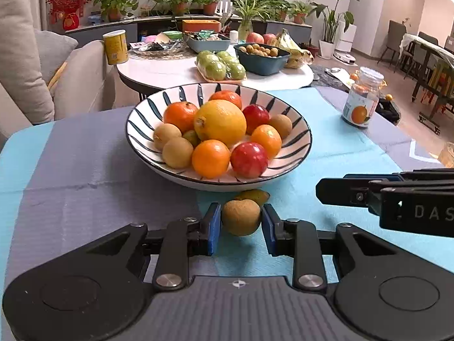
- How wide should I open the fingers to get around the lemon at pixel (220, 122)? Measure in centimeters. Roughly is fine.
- about 5 cm
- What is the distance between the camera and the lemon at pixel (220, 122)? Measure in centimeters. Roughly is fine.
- about 21 cm
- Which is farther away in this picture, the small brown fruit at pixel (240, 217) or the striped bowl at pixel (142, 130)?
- the striped bowl
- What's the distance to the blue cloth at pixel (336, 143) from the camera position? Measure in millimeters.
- about 291 mm
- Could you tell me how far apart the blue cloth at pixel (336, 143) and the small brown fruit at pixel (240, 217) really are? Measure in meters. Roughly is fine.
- about 0.20 m
